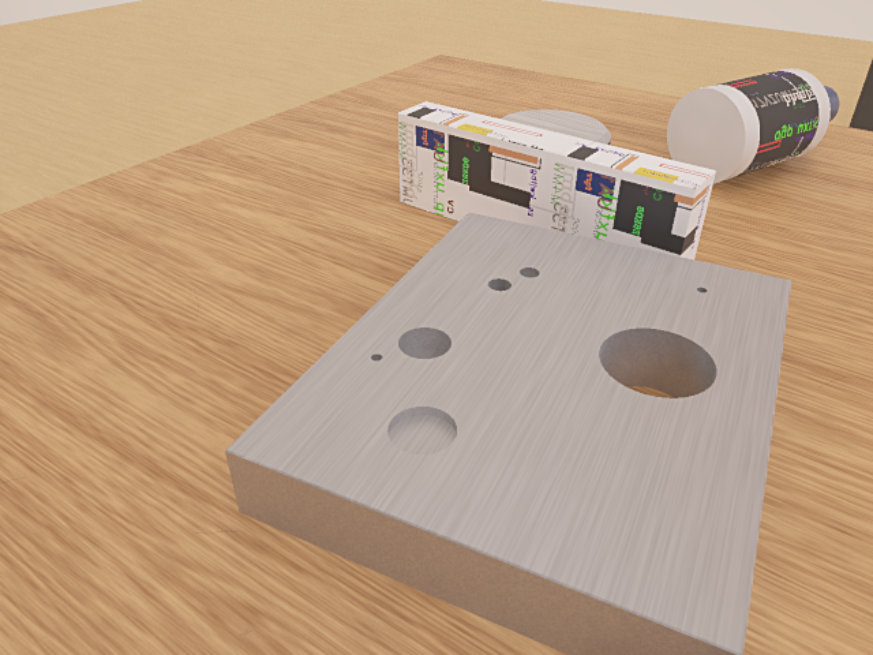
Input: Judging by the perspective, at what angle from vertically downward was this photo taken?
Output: 55°
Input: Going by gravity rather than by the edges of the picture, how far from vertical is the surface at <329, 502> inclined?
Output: 0°
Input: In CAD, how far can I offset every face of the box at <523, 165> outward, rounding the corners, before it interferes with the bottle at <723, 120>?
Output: 0.12 m
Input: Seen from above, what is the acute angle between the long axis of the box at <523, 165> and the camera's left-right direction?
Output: 37°
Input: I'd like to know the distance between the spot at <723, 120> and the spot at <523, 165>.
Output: 0.17 m
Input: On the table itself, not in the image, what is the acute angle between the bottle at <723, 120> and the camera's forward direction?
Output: 57°
